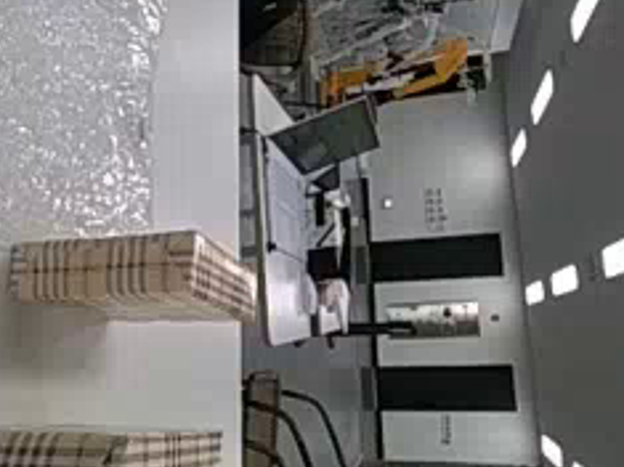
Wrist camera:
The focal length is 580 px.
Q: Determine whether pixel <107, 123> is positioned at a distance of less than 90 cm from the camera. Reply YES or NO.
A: YES
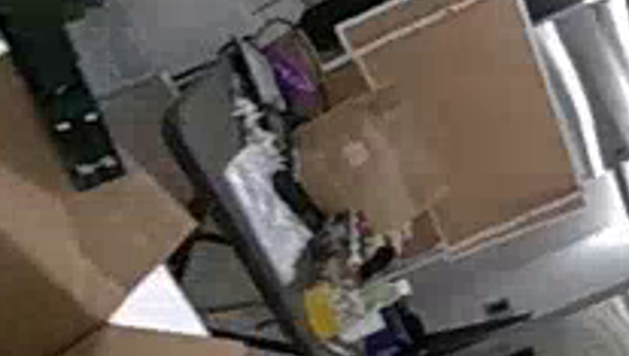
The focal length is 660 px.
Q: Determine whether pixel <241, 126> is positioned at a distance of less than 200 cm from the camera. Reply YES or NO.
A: YES
